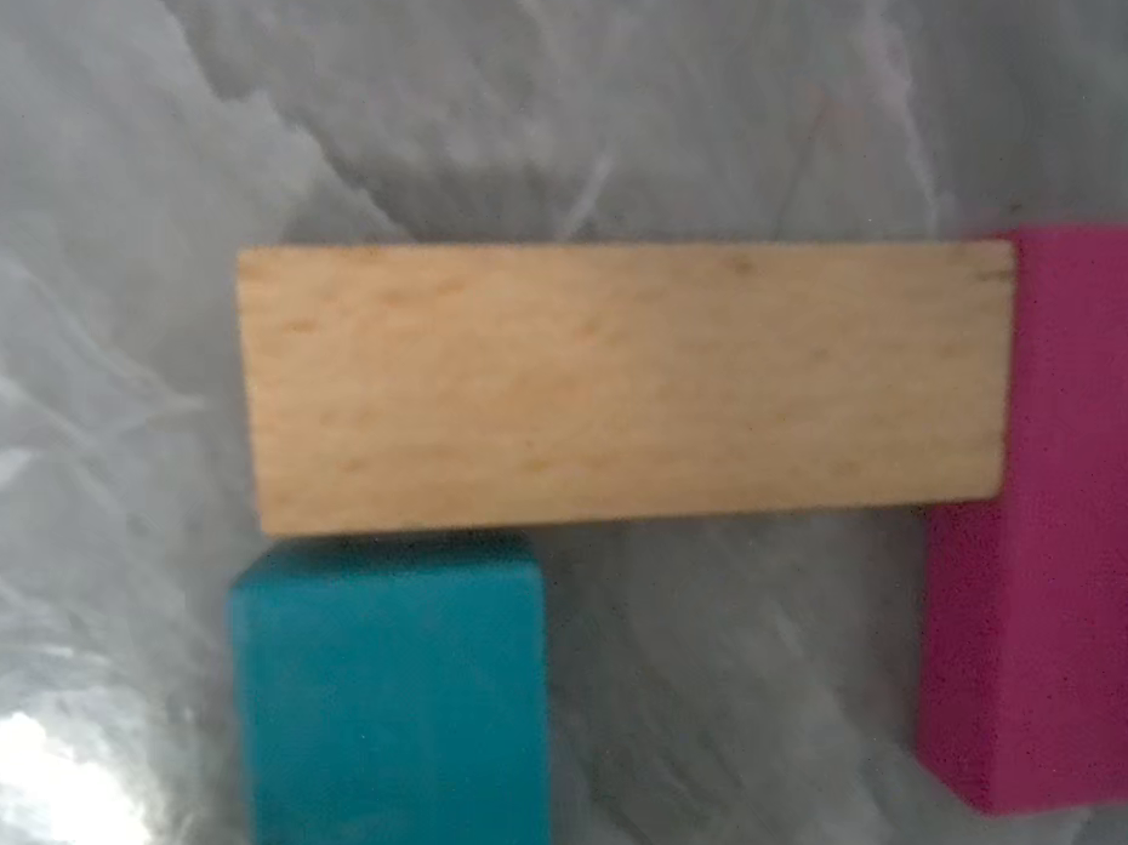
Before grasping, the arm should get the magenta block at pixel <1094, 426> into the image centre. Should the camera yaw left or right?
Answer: right
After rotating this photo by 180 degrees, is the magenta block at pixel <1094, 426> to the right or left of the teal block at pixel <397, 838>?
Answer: left
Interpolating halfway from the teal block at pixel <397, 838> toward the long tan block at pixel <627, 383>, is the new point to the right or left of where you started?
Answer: right
